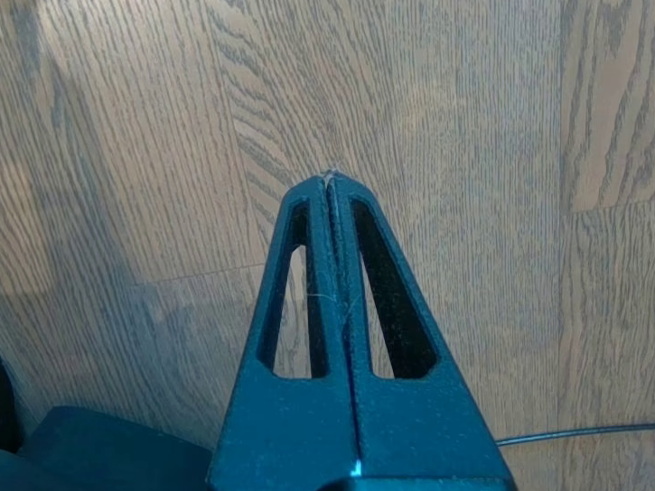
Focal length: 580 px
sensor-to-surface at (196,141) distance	45.5 centimetres
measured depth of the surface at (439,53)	43.3 centimetres
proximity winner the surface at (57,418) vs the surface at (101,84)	the surface at (101,84)
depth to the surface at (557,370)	56.9 centimetres
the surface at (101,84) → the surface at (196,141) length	8.4 centimetres
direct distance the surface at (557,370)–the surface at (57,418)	46.6 centimetres
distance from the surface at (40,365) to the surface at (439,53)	45.7 centimetres
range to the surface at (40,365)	54.5 centimetres
